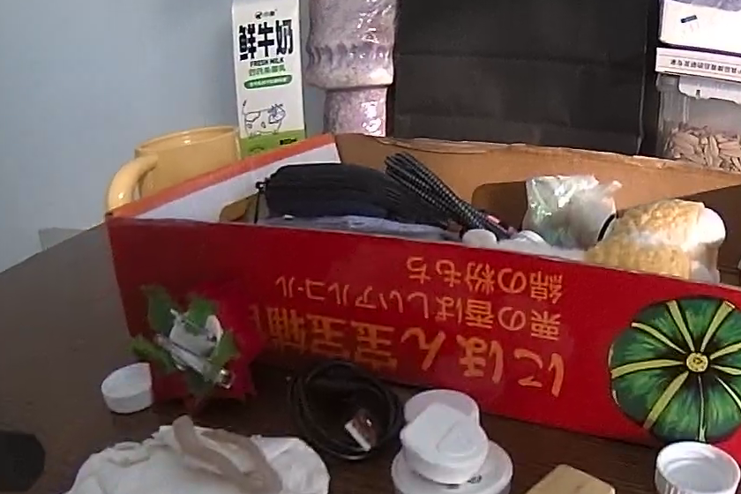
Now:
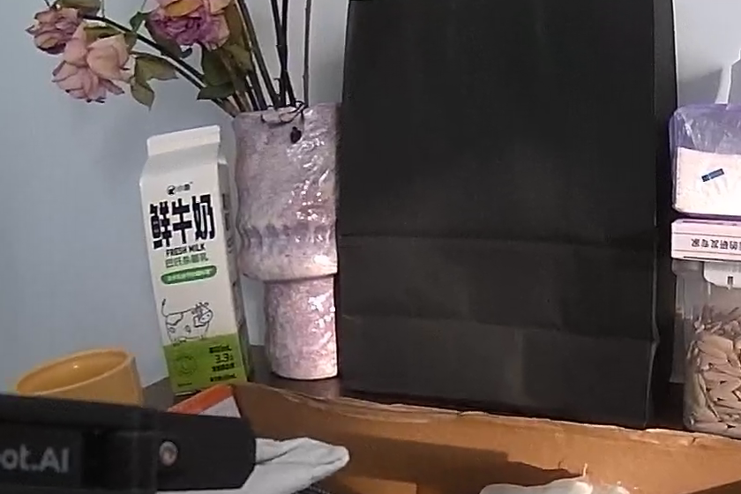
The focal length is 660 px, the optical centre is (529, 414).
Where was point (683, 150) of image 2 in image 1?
[668, 0]
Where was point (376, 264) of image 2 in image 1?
[425, 75]
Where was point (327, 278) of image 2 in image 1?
[382, 87]
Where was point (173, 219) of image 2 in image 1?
[258, 37]
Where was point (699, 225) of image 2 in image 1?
[676, 51]
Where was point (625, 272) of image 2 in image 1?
[621, 85]
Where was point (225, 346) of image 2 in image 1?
[293, 139]
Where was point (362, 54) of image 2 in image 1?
out of view
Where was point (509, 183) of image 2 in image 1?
[537, 19]
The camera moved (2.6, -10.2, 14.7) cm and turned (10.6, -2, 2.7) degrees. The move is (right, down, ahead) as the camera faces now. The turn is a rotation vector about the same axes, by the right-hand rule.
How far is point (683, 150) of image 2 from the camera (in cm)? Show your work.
Match in image 1: (668, 0)
Lens distortion: too large to triangulate
Depth ≈ 36.6 cm
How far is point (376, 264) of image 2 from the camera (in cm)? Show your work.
Match in image 1: (425, 75)
Lens distortion: too large to triangulate
Depth ≈ 49.9 cm
